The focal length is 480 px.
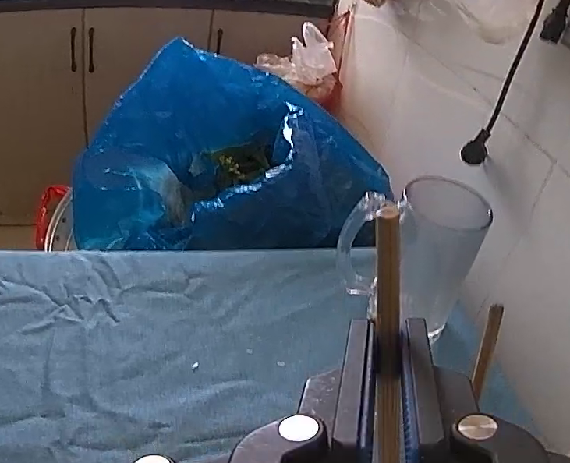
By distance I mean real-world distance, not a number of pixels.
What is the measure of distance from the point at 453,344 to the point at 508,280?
0.589ft

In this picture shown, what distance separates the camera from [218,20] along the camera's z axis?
1217mm

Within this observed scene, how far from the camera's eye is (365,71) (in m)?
1.028

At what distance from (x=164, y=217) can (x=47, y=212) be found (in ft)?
0.976

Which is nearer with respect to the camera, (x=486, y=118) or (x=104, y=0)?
(x=486, y=118)

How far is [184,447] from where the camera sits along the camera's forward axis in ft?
1.116

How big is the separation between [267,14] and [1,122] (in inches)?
34.26

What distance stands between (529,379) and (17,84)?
142.2 centimetres

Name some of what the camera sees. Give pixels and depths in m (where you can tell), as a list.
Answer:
- handle (353, 245)
- large blue plastic bag (207, 157): 0.748 m
- blue cloth-covered table (4, 351): 0.371 m

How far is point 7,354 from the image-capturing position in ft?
1.215

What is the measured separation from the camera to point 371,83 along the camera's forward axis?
0.998 metres

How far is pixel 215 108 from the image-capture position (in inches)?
27.61

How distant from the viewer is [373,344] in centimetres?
11.0

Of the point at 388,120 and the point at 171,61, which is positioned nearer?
the point at 171,61

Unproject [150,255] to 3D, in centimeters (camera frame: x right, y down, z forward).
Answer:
(-14.3, 2.6, 49.5)

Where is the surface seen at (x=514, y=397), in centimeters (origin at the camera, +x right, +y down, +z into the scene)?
(21.2, 16.3, 40.2)

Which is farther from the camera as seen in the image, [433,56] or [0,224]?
[0,224]

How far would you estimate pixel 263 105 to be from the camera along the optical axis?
715 mm
